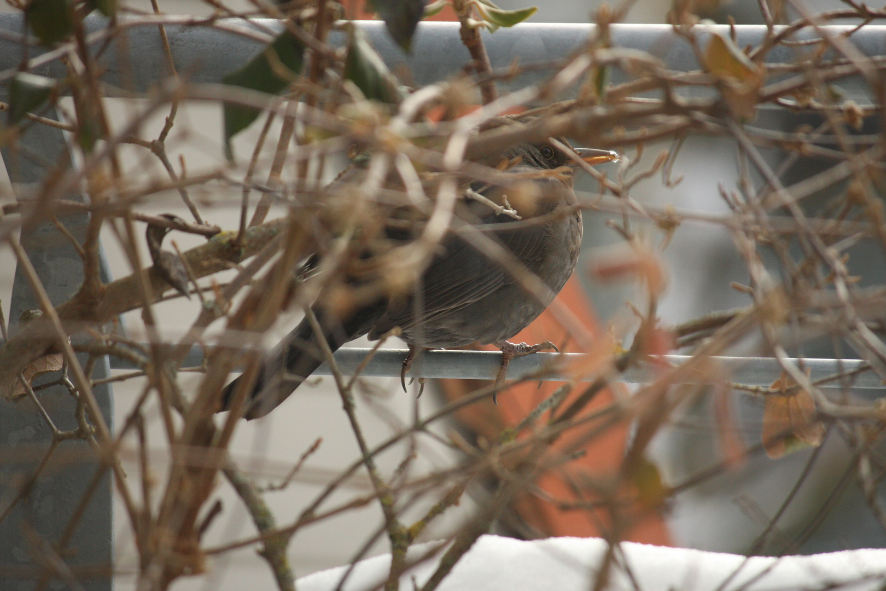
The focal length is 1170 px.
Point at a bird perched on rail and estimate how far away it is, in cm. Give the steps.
Position in the image: (448, 276)
Edges: (225, 409), (616, 158)
Size in the image = √((616 − 225)² + (409 − 158)²) = 465 px
Real size ≈ 27.3 cm
Depth = focal length × real size / size in the image = 1170 × 27.3 / 465 = 68.7 cm
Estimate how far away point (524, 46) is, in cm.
57.6
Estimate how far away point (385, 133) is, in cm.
36.6
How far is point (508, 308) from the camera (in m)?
0.719
